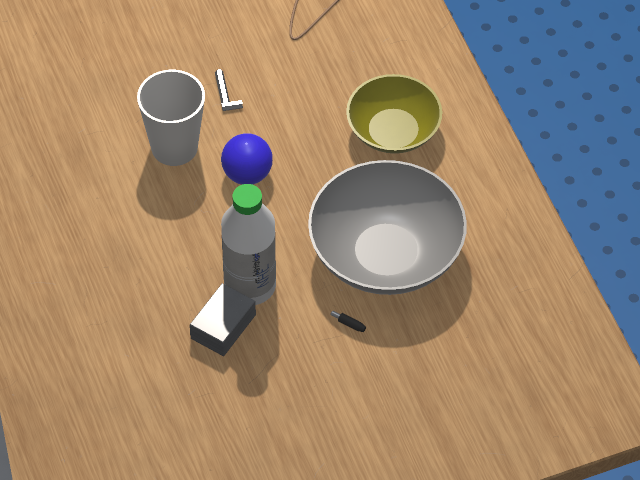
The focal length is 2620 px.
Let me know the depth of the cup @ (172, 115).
Roughly 291 cm
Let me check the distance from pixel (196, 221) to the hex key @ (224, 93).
Roughly 17 cm
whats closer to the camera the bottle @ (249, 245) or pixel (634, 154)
The bottle @ (249, 245)
